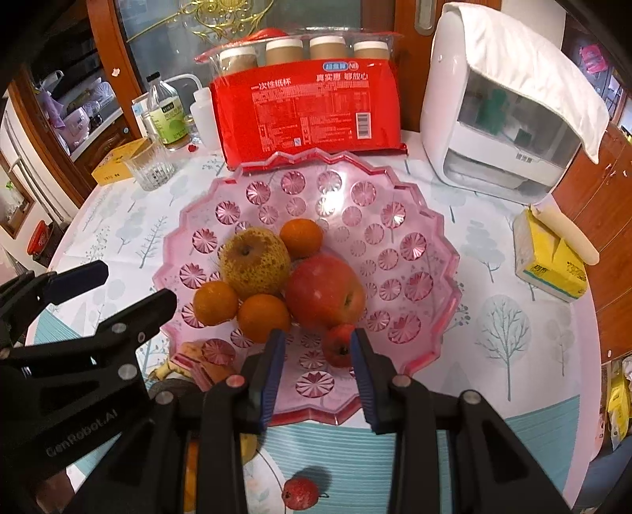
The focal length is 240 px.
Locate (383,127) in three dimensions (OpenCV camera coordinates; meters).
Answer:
(0.101, -0.221, 0.311)

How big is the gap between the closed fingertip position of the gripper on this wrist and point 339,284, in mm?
66

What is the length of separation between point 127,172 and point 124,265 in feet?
0.914

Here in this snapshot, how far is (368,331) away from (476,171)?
30.3 centimetres

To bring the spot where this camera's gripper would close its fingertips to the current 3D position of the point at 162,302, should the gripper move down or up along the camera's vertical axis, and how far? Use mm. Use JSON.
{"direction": "up", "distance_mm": 21}

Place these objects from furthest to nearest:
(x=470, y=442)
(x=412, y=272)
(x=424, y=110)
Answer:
(x=424, y=110) > (x=412, y=272) > (x=470, y=442)

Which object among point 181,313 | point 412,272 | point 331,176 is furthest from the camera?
point 331,176

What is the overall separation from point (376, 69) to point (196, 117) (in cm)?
32.2

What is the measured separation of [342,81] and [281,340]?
1.102 ft

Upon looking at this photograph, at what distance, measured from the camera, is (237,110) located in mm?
271

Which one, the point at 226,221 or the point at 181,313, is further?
the point at 226,221

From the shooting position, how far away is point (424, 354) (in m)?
0.150

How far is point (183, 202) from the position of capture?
33.6 centimetres

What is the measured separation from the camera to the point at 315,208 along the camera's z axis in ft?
0.923

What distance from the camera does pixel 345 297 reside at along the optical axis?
18.8 cm

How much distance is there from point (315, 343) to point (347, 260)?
100 millimetres

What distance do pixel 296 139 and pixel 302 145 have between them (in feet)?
0.046

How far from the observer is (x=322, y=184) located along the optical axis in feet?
0.899

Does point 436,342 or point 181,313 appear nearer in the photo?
point 436,342

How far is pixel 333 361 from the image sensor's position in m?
0.170

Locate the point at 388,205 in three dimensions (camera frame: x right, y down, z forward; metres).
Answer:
(0.078, -0.073, 0.246)

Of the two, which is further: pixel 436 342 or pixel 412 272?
pixel 412 272

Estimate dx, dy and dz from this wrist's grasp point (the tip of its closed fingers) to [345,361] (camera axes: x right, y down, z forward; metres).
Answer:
(0.019, 0.029, 0.037)

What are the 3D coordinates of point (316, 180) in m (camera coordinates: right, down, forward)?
(0.000, -0.109, 0.274)

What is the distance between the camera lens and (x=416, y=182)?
328mm

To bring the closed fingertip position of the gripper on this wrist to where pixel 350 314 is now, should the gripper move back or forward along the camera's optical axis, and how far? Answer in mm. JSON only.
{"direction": "forward", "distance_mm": 65}

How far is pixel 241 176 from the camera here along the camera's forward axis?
10.14 inches
